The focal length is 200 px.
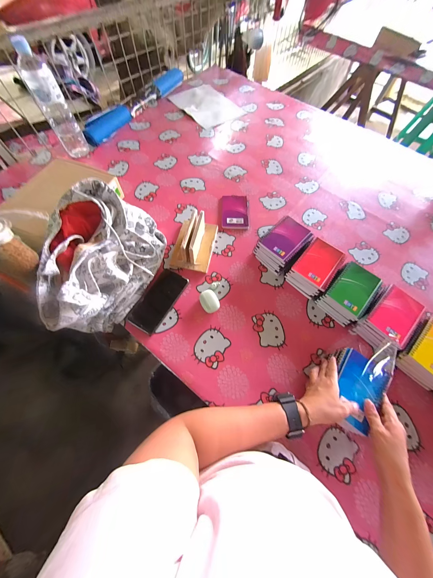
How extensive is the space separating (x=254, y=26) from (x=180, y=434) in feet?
5.934

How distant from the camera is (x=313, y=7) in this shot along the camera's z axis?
1.067 meters

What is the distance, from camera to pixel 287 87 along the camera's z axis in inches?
65.14

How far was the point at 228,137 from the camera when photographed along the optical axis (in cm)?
80.5

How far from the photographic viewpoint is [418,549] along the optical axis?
0.267 metres

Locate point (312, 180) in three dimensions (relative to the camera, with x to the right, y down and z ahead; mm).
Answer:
(339, -383, 720)

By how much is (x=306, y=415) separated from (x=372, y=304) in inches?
12.16

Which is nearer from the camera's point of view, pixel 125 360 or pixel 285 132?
pixel 285 132

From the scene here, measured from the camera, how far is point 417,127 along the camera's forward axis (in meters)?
1.854

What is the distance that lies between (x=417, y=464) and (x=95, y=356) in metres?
1.410

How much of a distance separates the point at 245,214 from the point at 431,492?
72.7 centimetres

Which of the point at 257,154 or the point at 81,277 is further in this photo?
the point at 257,154

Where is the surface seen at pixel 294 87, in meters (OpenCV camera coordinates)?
(0.659, -1.695, 1.719)

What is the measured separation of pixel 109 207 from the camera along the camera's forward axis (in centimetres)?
46.0

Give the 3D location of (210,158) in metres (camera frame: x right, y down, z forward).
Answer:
(-0.021, -0.481, 0.751)

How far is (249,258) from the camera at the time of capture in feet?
1.895

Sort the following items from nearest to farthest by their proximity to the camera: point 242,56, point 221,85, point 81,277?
point 81,277 < point 221,85 < point 242,56

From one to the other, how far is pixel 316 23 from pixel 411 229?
1.377 metres

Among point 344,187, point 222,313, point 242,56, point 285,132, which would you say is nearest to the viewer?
point 222,313

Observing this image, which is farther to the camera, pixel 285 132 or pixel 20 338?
pixel 20 338

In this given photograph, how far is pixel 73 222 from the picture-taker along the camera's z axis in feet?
1.434

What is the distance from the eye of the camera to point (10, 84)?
2.055 feet

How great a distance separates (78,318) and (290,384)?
452 mm
